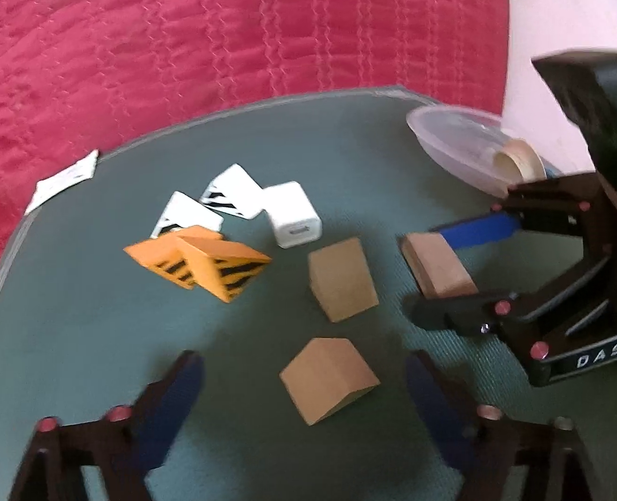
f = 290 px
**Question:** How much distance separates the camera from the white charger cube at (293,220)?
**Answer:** 18 centimeters

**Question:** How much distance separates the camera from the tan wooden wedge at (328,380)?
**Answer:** 11 centimeters

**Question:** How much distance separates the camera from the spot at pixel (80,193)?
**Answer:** 31 centimeters

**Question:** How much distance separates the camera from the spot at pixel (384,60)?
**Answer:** 52 centimeters

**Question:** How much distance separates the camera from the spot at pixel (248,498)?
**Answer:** 9 centimeters

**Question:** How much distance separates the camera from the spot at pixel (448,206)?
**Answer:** 22 centimeters

